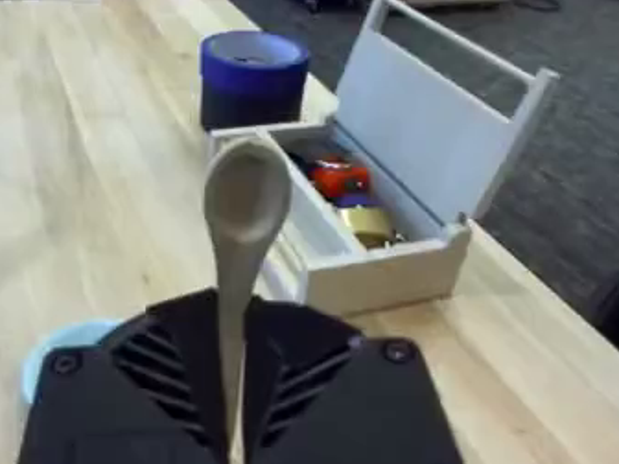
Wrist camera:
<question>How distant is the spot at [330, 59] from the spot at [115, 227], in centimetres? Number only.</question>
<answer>299.1</answer>
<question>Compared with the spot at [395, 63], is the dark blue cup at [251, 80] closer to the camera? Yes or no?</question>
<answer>no</answer>
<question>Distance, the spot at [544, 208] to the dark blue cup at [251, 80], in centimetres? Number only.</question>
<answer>198.3</answer>
